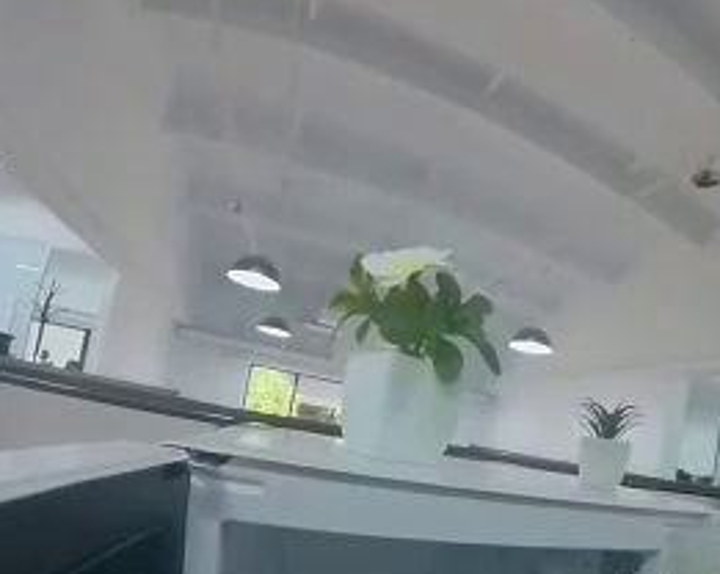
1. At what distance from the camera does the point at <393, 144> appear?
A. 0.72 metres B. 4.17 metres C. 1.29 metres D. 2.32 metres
B
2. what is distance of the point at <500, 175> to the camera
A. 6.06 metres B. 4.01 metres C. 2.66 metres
B
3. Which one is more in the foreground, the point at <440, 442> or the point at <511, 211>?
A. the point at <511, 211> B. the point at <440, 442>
B
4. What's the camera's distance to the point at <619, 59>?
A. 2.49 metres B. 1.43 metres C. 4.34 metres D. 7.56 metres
A
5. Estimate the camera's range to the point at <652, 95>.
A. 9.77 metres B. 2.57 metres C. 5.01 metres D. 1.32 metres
B
